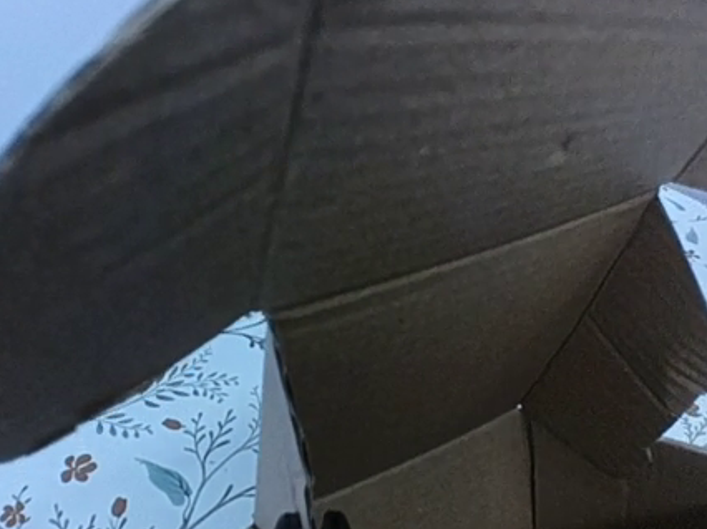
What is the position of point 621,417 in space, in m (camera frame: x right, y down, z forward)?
(0.077, 0.044, 0.147)

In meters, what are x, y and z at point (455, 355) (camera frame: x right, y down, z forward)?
(0.022, 0.020, 0.120)

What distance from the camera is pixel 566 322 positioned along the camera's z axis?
5.55 inches

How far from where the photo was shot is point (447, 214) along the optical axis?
2.98 inches

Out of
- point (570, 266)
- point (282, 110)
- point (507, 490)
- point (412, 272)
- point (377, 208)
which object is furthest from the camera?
point (507, 490)

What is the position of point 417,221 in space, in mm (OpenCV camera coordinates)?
(8, -6, 74)

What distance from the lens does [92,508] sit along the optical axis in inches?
7.83

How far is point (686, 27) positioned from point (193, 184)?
0.06 meters

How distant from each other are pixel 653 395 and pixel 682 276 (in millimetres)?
37

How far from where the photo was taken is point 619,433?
0.15 m

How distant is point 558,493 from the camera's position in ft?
0.57

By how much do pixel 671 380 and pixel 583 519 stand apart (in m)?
0.07

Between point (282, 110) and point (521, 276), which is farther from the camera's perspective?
point (521, 276)

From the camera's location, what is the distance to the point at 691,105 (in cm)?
8.1

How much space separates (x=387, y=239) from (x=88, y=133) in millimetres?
44

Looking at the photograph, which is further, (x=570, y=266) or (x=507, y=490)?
(x=507, y=490)

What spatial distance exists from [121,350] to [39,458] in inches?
8.26

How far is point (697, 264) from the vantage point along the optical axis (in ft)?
1.25

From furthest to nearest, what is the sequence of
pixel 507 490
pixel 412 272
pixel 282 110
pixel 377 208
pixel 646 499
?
1. pixel 507 490
2. pixel 646 499
3. pixel 412 272
4. pixel 377 208
5. pixel 282 110

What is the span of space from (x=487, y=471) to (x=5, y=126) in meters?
0.56

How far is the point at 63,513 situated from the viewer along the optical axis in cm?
19.4

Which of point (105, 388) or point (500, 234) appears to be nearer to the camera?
point (105, 388)

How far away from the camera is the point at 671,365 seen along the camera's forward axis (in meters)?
0.13
